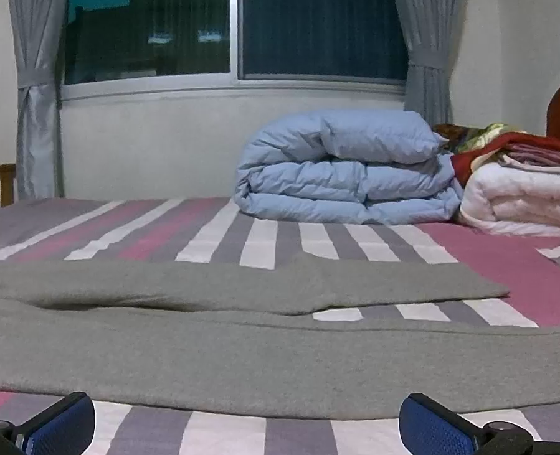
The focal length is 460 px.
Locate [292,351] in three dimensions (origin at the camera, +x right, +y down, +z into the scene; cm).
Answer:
(1.2, 11.4, 41.7)

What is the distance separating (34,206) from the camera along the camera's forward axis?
4.375 ft

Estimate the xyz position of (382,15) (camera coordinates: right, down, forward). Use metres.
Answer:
(0.471, -0.971, 1.918)

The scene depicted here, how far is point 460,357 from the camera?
1.309ft

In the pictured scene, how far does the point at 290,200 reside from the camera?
41.48 inches

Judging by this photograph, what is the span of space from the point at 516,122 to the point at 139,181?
1.64m

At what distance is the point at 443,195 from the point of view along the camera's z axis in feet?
3.50

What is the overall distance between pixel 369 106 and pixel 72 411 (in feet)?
6.49

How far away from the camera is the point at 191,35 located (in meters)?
1.88

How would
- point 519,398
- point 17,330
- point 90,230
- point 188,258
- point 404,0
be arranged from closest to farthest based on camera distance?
1. point 519,398
2. point 17,330
3. point 188,258
4. point 90,230
5. point 404,0

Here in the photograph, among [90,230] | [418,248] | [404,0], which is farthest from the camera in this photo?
[404,0]

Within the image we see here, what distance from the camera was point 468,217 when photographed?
103.6cm

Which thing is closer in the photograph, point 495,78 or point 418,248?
point 418,248

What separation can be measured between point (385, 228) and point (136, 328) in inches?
26.30

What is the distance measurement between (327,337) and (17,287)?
40.7 centimetres

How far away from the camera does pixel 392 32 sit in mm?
1935

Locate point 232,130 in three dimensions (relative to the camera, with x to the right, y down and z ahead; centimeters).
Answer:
(-19.5, -40.8, 190.5)

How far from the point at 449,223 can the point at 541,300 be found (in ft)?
1.65

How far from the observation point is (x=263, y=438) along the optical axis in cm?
28.1

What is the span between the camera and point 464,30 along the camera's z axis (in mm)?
1869

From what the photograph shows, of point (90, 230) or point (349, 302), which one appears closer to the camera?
point (349, 302)

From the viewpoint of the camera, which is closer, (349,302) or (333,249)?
(349,302)

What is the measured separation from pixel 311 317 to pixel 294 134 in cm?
63.3
